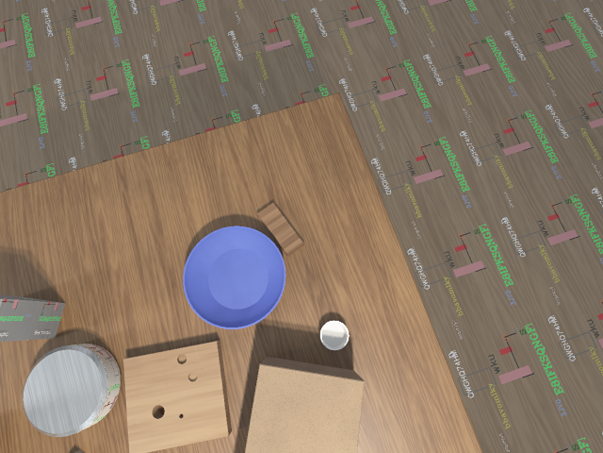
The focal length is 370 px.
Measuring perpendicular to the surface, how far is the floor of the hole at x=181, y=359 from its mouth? About 0.5 cm.
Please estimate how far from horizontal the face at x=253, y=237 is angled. About 54 deg.
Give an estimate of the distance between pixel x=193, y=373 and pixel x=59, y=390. About 12.8 cm.
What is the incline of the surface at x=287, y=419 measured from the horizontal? About 0 deg.
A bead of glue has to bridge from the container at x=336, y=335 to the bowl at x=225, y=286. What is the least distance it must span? About 5.5 cm.
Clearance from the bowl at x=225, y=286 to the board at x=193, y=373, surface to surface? About 1.9 cm.
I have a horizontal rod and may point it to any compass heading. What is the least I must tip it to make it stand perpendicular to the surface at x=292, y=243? About 89 deg.
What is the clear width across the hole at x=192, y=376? About 1.0 cm.
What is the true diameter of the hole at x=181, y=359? About 1.0 cm.
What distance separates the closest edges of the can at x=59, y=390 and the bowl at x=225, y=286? About 10.2 cm.
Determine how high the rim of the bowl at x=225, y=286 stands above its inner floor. About 2.4 cm.
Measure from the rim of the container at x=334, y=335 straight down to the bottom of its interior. About 1.5 cm.
